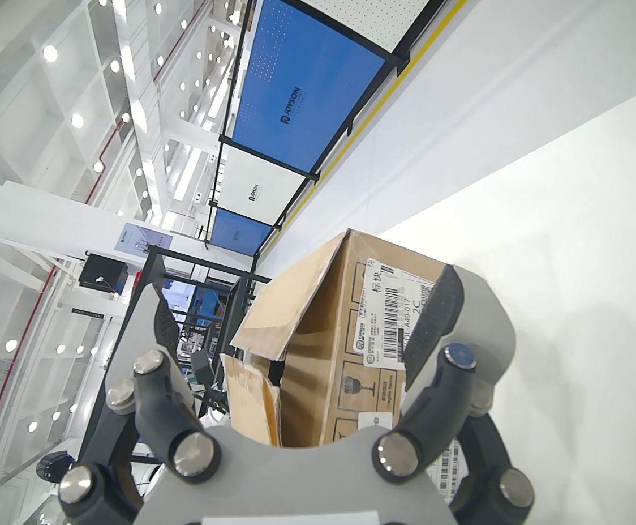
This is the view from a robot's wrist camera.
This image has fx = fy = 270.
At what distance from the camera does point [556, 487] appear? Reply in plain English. Relative to the camera, point [556, 487] sits at a depth of 18 centimeters.
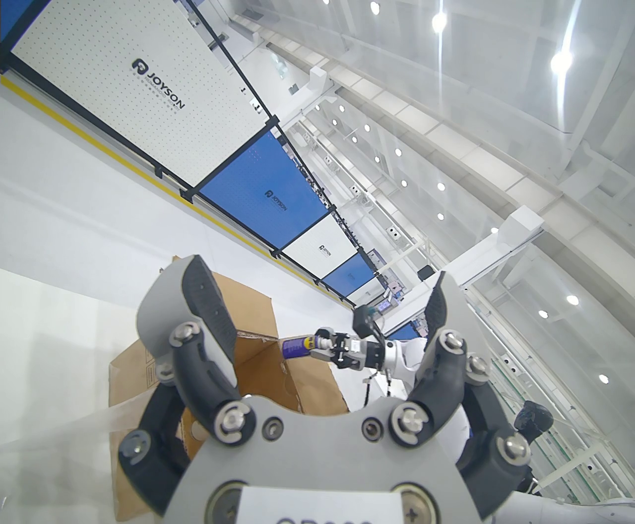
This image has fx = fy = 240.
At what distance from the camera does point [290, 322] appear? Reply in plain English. Relative to the camera, point [290, 322] sits at a depth of 263 centimeters.
